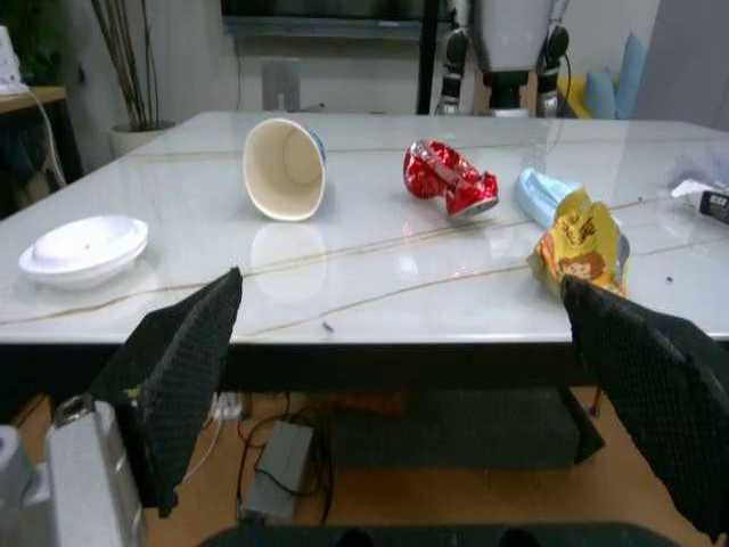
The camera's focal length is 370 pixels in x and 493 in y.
Question: How much distance lies between the spot at column 92, row 496 and the spot at column 353, row 512, point to point, in millimeters? A rough figure will do.
Answer: around 1072 mm

Question: I'd like the distance from the camera to the spot at column 355, row 73. Answer in millimeters. A rough figure will do.
Answer: around 2387 mm

Question: Can you tell me which is farther away, the spot at column 92, row 496 or the spot at column 67, row 78?
Answer: the spot at column 67, row 78

Question: distance camera the spot at column 268, row 84
Answer in millimeters. A rough figure will do.
Answer: around 1889 mm

Question: Does the spot at column 353, row 512 lie beyond 460 mm of the camera?
Answer: yes

Question: Range to the spot at column 436, row 182, in millimeters? A rough figure will do.
Answer: around 420 mm

Question: Between the spot at column 268, row 84 and the spot at column 355, row 73, how far is it, in millimeters? A rough figure will do.
Answer: around 711 mm

Question: How long would a straight line from the spot at column 436, row 182 to the spot at column 351, row 173 be, in millimeters? A rough figure will do.
Answer: around 163 mm

